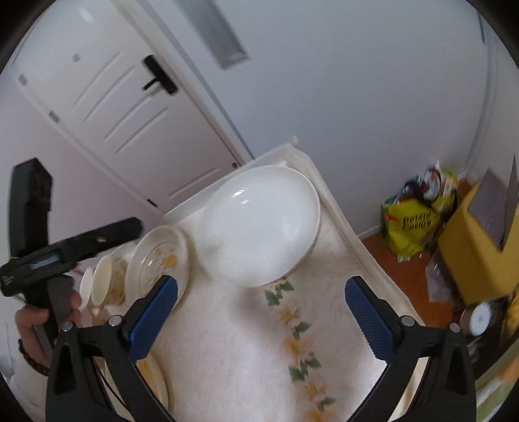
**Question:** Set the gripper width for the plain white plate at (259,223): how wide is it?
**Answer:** 17.7 cm

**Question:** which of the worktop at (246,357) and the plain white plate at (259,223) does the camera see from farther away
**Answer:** the plain white plate

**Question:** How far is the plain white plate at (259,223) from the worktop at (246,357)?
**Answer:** 17.1 cm

